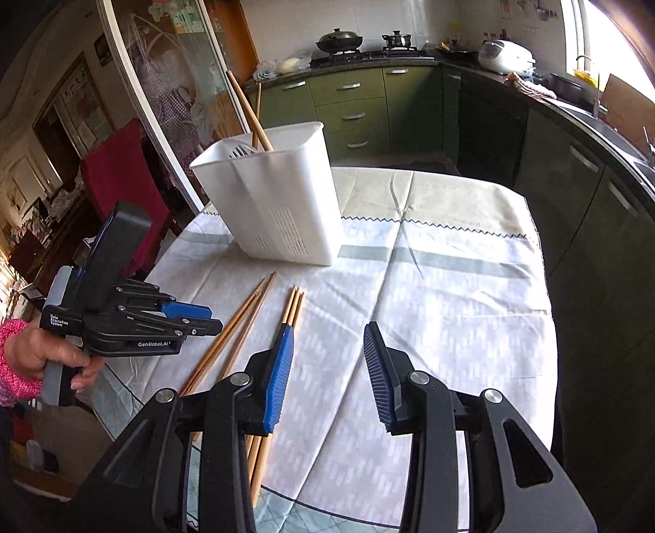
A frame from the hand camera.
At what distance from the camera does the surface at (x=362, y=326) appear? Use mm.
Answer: 246 millimetres
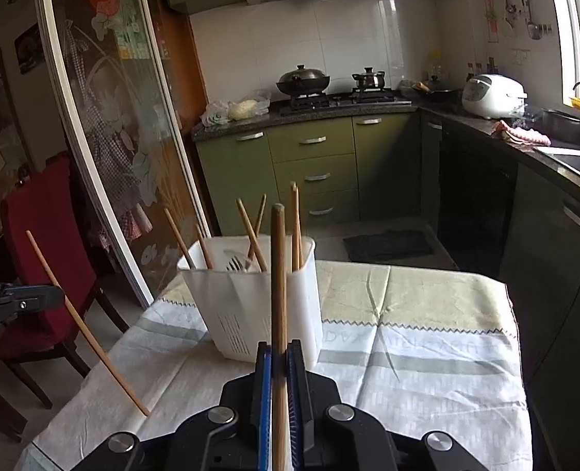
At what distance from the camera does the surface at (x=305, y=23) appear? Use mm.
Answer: 1790 millimetres
